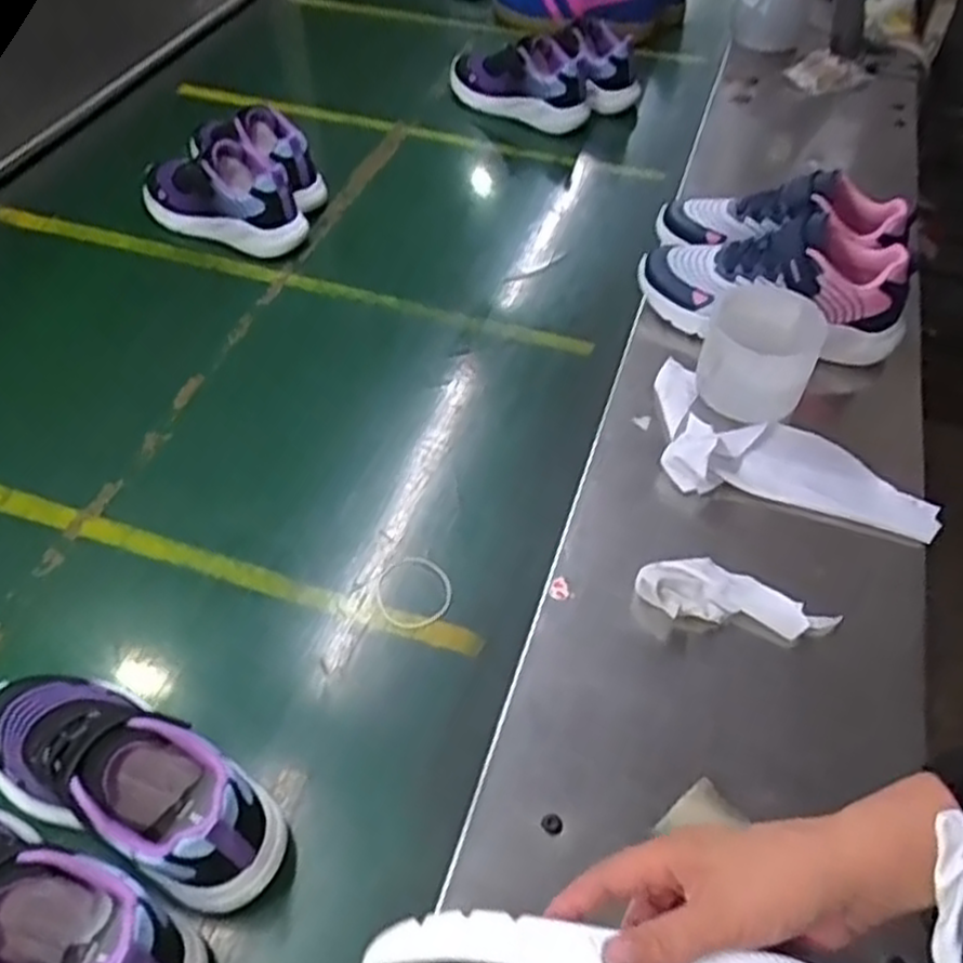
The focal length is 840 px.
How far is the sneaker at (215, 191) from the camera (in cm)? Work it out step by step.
Edge pixels: (144, 179), (308, 229)
Physical size parallel to the image plane ≈ 18.7 cm
Size in pixels = √((308 - 144)² + (229 - 179)²) = 171 px
Distance = focal length · physical size / size in pixels = 840 · 18.7 / 171 = 91.9 cm
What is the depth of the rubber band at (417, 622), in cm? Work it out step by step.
Edge pixels: (374, 592), (453, 592)
Physical size parallel to the image plane ≈ 6.1 cm
Size in pixels = 453 - 374 = 79 px
Distance = focal length · physical size / size in pixels = 840 · 6.1 / 79 = 64.9 cm
